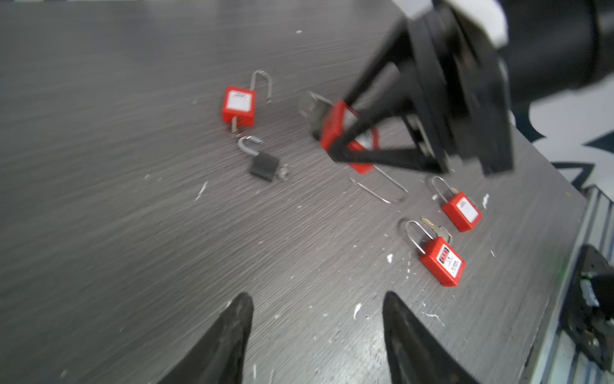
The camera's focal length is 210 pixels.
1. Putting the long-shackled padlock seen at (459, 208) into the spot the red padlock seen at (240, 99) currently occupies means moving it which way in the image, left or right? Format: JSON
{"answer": "left"}
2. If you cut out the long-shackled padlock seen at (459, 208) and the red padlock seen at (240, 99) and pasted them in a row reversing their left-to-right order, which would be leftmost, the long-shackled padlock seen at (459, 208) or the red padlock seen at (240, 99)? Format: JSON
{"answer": "the long-shackled padlock"}
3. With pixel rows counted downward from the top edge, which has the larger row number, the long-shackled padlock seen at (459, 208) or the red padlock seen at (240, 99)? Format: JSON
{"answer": "the long-shackled padlock"}
